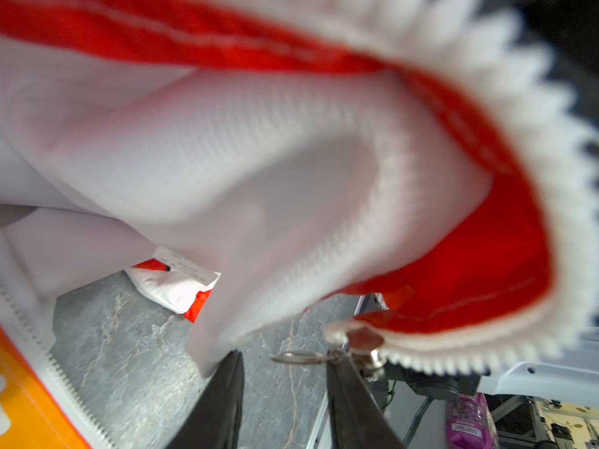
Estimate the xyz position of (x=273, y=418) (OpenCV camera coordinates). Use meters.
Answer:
(-0.026, 0.174, 0.244)

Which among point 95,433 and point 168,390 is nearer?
point 95,433

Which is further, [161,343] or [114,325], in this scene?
[161,343]

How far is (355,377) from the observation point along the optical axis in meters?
0.08

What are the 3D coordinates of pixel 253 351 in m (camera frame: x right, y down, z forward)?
(-0.046, 0.115, 0.243)

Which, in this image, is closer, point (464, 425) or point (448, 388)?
point (448, 388)

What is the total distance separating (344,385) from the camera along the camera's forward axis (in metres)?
0.07

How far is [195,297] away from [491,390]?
32.2 centimetres

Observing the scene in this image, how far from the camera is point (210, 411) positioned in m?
0.06

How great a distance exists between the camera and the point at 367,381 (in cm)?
37.8

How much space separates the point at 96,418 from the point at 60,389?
35 millimetres

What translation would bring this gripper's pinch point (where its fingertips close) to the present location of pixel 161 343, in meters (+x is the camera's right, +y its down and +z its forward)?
(-0.095, 0.033, 0.087)

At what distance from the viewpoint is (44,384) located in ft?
0.39

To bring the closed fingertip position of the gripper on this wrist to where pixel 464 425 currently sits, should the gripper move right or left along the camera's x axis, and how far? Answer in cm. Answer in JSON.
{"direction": "right", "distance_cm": 36.0}

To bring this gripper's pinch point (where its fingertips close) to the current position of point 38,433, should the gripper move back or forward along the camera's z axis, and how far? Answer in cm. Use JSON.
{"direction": "forward", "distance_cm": 2.1}

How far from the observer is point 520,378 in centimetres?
27.2

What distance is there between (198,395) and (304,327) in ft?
0.47

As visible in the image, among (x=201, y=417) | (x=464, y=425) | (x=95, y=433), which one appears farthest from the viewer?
(x=464, y=425)

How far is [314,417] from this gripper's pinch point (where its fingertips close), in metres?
0.25

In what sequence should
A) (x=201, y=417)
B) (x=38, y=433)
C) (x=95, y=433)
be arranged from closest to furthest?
(x=201, y=417) → (x=38, y=433) → (x=95, y=433)

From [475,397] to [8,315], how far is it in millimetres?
806

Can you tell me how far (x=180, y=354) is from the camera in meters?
0.19

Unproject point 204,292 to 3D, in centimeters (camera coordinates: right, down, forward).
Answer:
(-7.7, 5.1, 19.9)

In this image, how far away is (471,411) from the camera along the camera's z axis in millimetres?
594

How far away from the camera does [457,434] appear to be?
22.47 inches

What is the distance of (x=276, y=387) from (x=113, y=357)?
156 mm
